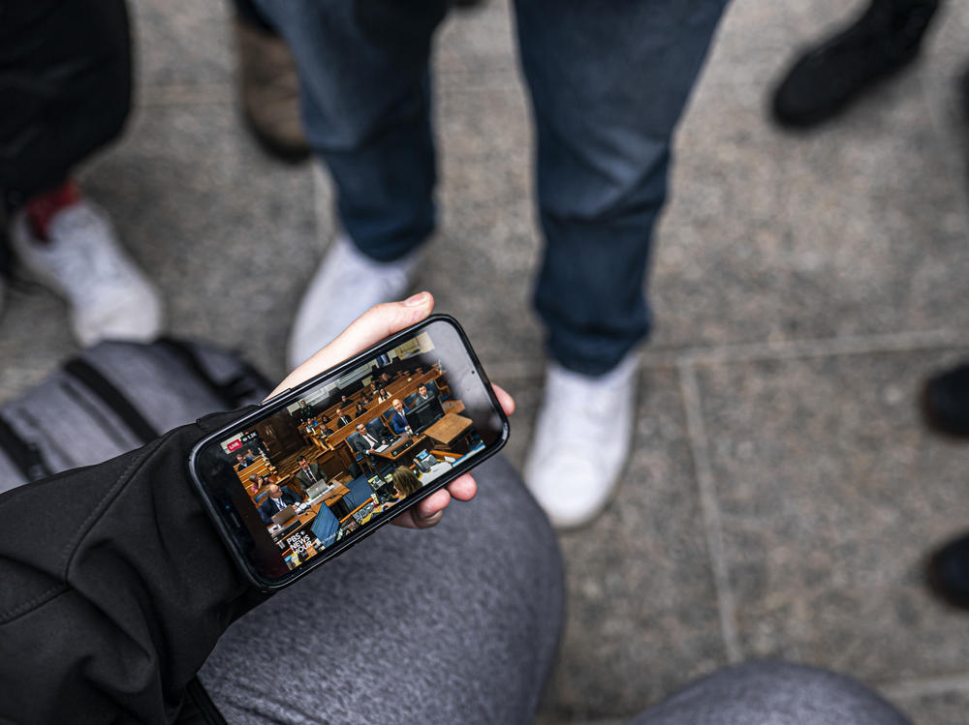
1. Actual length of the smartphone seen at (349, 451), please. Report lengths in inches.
5.7 in, roughly.
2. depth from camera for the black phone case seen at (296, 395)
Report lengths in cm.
Estimated at 52.8 cm.
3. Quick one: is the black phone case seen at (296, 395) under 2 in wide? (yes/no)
No.
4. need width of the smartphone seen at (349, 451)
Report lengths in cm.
Approximately 7.6 cm.
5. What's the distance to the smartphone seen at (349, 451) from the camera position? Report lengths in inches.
The depth is 21.5 in.
